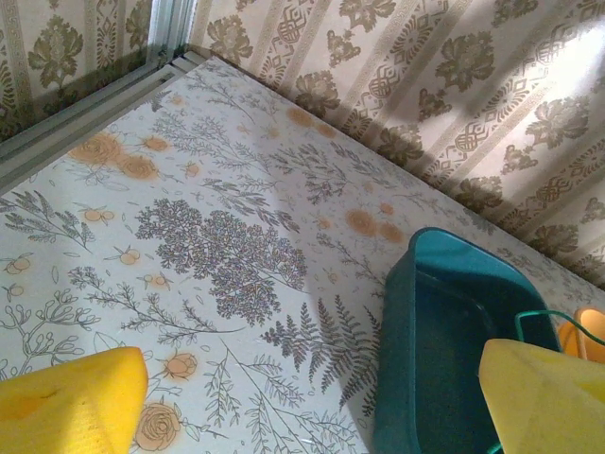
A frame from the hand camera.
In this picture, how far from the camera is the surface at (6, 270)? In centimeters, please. I'd say 24.3 centimeters.
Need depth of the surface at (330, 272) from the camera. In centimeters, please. It's 36.2 centimeters away.
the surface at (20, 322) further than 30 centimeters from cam no
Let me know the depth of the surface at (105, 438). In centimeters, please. Depth: 7.8 centimeters.
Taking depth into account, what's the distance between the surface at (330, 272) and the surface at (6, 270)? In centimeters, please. Around 25.4 centimeters, point to point.
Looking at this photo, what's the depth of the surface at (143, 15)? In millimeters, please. Close to 457 millimeters.
